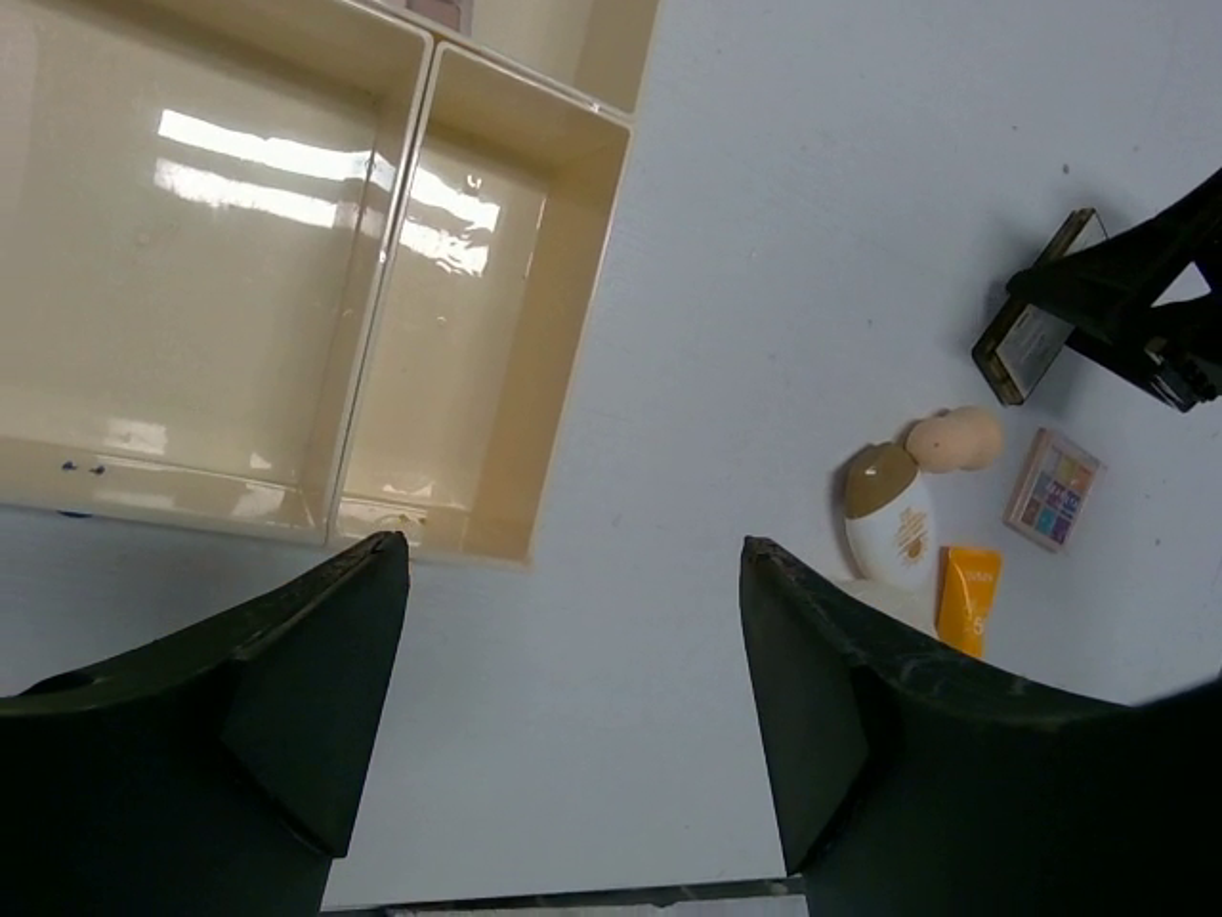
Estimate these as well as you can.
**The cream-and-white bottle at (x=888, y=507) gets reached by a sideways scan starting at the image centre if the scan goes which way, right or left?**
right

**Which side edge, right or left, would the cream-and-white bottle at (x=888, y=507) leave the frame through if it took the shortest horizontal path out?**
right

